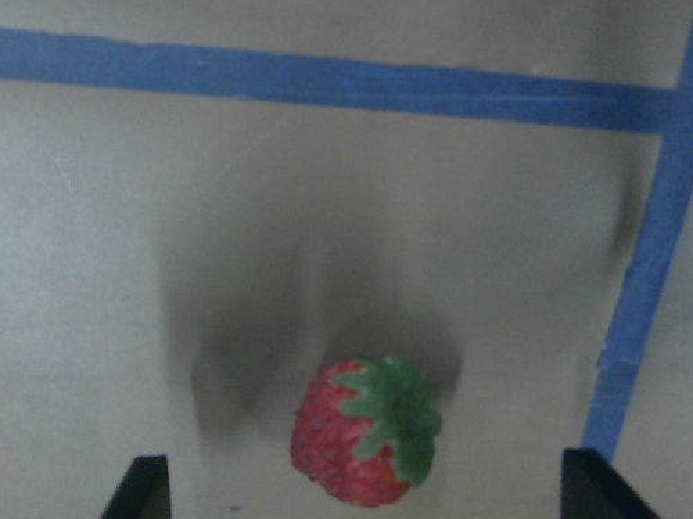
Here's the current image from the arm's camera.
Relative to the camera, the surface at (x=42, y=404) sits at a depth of 5.9 inches.
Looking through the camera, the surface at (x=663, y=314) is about 6.4 inches away.
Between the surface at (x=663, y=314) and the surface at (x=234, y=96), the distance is 4.5 inches.
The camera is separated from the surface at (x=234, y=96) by 5.2 inches.
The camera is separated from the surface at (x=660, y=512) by 7.2 inches.
